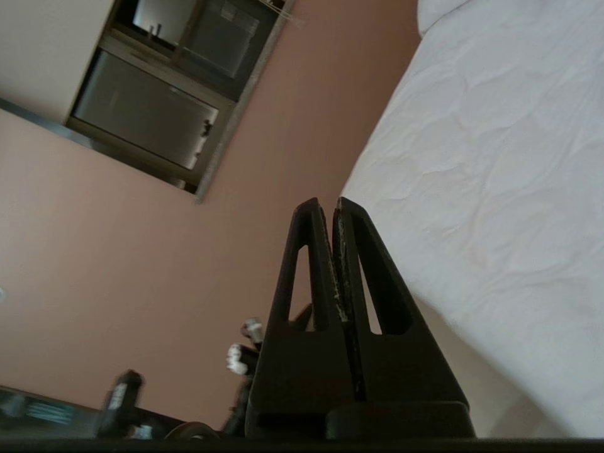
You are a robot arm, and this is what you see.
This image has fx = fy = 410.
Of pixel (150, 302) and pixel (426, 193), which has the smaller depth? -> pixel (426, 193)
Would you say pixel (414, 134) or pixel (229, 272) is farther from the camera? -> pixel (229, 272)
Is pixel (202, 377) nearer than 100 centimeters to the camera or not? Return a boolean. -> false
